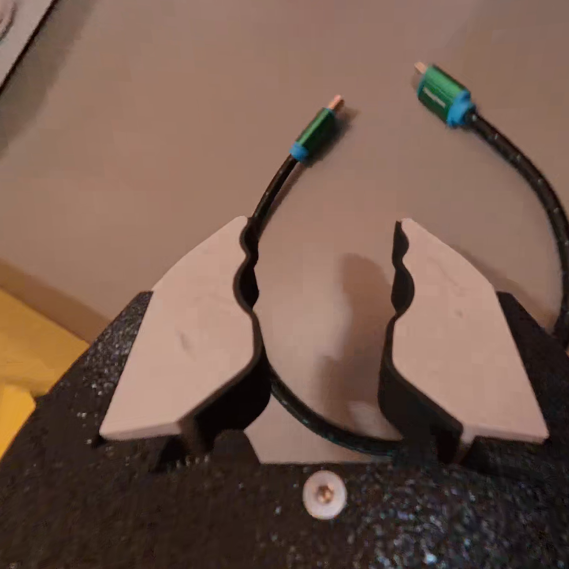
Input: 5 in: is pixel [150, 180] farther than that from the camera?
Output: yes
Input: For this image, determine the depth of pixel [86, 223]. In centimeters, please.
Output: Estimated at 28.5 cm.
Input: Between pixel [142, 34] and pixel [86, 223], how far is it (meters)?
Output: Just about 0.165 m.
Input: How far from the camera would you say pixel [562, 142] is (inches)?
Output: Roughly 5.8 in from the viewpoint.
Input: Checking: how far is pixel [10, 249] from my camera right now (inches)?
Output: It's roughly 12.6 in from the lens.
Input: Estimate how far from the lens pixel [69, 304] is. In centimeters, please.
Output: 27.8 cm from the camera.
